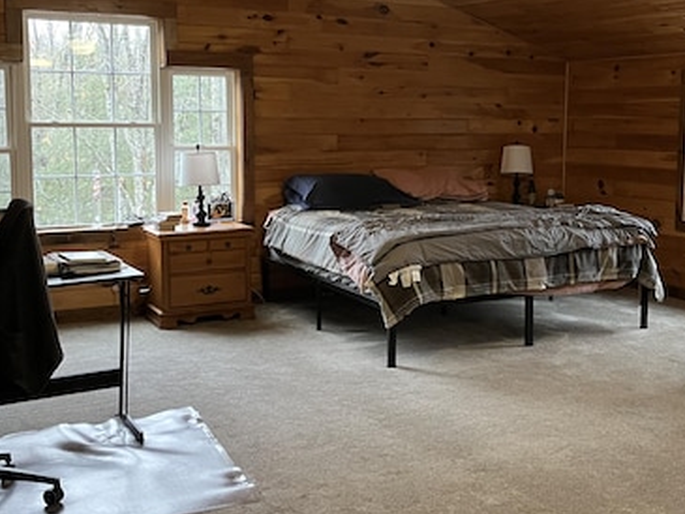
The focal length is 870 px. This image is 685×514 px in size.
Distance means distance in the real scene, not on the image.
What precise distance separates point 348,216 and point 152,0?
1964mm

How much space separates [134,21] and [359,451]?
3651mm

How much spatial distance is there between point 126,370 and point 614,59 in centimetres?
446

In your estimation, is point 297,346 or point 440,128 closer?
point 297,346

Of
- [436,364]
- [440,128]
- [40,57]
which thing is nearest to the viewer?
[436,364]

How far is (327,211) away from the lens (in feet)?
19.8

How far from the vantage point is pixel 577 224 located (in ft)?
17.3

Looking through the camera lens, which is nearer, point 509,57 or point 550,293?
point 550,293

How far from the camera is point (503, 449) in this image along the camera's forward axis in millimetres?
3605

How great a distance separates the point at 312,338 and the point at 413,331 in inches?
25.5

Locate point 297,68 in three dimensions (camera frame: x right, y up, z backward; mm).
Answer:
(-327, 1383, -6377)

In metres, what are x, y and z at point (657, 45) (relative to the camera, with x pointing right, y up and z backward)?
(2.33, 1.56, -6.16)

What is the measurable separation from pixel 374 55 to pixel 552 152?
1.89m

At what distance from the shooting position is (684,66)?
619cm

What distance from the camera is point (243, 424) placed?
3.97 metres

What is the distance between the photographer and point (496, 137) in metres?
7.16

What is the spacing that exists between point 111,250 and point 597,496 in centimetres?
389

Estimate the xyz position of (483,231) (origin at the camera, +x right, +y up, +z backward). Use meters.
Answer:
(0.81, 0.15, -4.96)

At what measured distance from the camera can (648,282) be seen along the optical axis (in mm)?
5410

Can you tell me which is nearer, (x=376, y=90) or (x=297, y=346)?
(x=297, y=346)

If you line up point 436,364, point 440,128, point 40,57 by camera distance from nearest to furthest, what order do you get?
point 436,364, point 40,57, point 440,128

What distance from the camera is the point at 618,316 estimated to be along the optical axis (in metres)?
5.85

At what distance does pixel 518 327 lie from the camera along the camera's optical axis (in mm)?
5585
